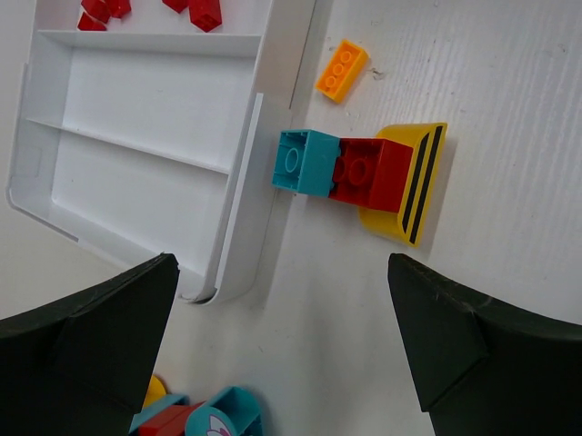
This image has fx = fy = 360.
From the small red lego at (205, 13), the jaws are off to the right as seen in the photo.
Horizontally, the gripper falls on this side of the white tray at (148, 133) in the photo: right
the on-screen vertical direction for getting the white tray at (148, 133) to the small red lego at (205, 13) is up
